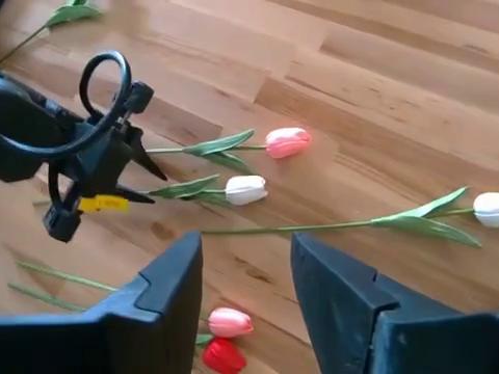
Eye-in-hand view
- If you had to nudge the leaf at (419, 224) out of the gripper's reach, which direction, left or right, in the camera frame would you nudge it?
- Right.
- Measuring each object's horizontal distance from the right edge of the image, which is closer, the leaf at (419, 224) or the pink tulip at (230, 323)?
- The leaf.
